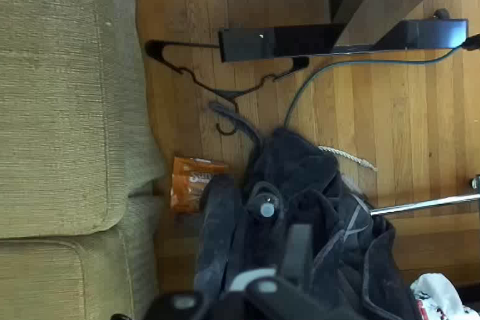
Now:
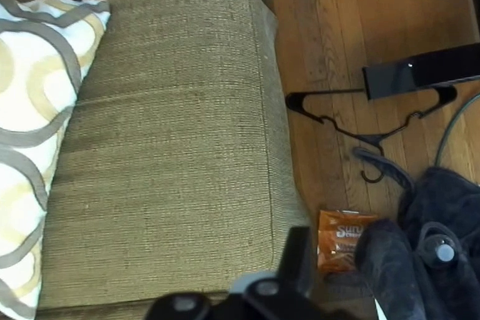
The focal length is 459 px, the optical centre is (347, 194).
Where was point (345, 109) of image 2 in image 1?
[205, 64]
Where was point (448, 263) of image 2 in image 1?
[269, 218]
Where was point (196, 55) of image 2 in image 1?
[31, 22]
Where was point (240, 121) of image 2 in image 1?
[75, 90]
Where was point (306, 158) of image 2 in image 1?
[164, 106]
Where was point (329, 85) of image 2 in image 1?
[190, 38]
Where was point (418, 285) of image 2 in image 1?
[228, 240]
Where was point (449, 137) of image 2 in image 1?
[298, 101]
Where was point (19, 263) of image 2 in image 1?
out of view
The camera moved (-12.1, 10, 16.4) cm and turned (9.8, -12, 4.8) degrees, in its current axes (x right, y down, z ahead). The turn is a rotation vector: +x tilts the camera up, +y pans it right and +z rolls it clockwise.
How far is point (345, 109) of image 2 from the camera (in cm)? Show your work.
Match in image 1: (205, 64)
Lens distortion: small
With the camera's turn undone = (205, 64) rotated by (-9.8, 12, -4.8) degrees = (302, 157)
Shift in y = 157 - 109 = 48 px
Pixels from centre = 157 - 194 = -37 px
Depth = (focal length * move down - pixels from centre * move ahead) / shift = (459 * 10 - (-37) * 16.4) / 48 = (4590 - (-606.8)) / 48 = 5196.8 / 48 = 108.3 cm
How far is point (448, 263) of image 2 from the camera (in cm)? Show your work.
Match in image 1: (269, 218)
Lens distortion: small
With the camera's turn undone = (269, 218) rotated by (-9.8, 12, -4.8) degrees = (371, 300)
Shift in x = 371 - 448 = -77 px
Pixels from centre = 371 - 347 = 24 px
Depth = (focal length * move right - pixels from centre * move ahead) / shift = (459 * (-12.1) - 24 * 16.4) / (-77) = (-5553.9 - 393.6) / (-77) = -5947.5 / (-77) = 77.2 cm
